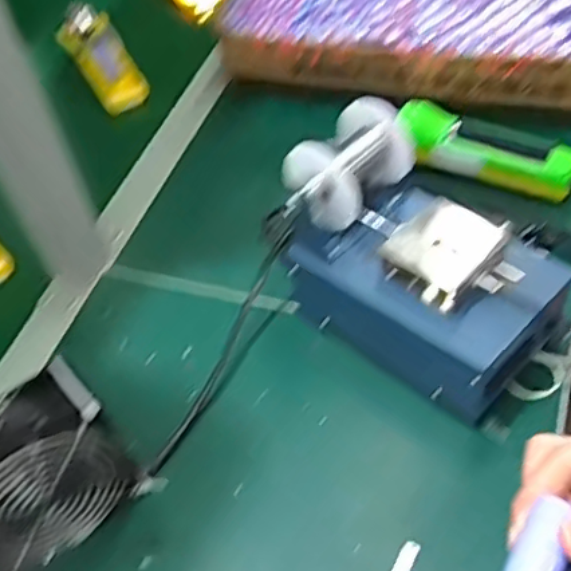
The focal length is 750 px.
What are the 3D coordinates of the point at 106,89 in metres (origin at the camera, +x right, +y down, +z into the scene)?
(-0.194, -0.209, 0.859)

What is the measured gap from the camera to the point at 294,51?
0.749 metres

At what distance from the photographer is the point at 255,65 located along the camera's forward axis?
770mm

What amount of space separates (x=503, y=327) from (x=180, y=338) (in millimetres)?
263

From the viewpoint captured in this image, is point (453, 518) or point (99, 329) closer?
point (453, 518)

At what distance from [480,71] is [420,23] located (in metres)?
0.088

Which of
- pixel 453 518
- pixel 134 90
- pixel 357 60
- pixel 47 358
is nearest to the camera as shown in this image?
pixel 453 518

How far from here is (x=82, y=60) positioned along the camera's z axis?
892 millimetres

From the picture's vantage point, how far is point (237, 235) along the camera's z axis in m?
0.948

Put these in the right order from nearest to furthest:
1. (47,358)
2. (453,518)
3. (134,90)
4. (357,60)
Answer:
(453,518) → (47,358) → (357,60) → (134,90)

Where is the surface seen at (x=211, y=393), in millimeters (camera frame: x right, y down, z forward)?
(-56, 83, 558)

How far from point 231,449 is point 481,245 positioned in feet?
0.752

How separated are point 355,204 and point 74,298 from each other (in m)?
0.254

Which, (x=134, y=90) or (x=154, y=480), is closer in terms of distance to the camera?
(x=154, y=480)

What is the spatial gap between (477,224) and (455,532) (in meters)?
0.217

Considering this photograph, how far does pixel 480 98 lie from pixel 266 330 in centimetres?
34.2

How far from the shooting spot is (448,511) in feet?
1.650

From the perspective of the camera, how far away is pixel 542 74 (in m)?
0.713

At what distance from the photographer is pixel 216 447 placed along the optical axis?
533mm

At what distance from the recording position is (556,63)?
0.699 metres

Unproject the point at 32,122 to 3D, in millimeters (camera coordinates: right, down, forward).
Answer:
(-559, -351, 1741)

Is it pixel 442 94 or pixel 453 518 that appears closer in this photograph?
pixel 453 518

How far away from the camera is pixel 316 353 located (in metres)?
0.586
